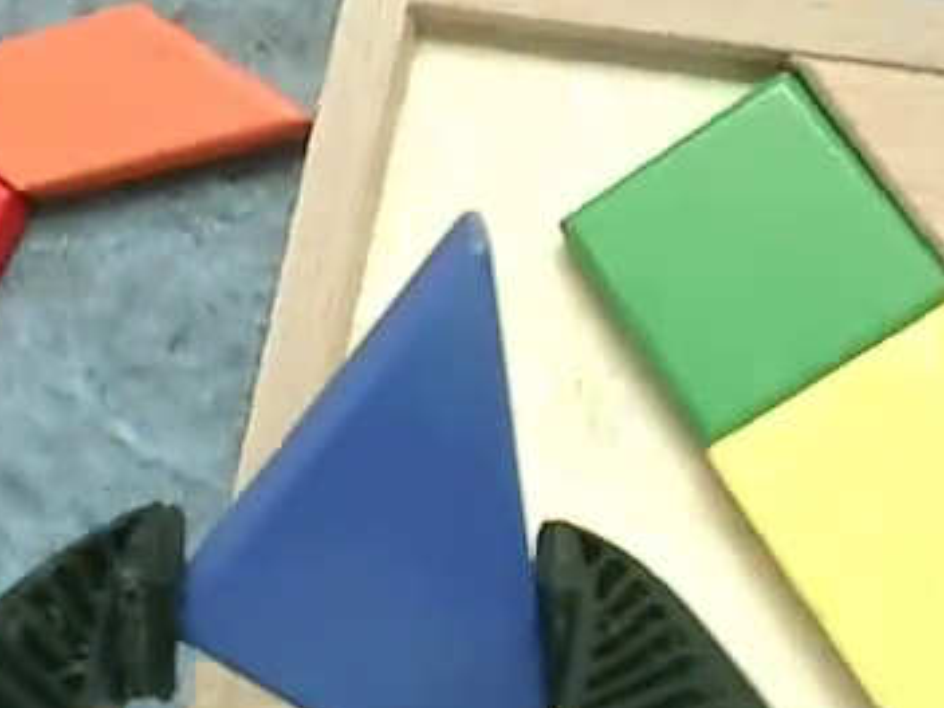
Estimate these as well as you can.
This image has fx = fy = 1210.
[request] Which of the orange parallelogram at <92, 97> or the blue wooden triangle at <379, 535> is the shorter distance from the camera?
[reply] the blue wooden triangle
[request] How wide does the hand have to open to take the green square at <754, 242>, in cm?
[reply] roughly 3.6 cm
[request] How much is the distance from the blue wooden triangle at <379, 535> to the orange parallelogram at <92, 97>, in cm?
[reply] roughly 10.4 cm
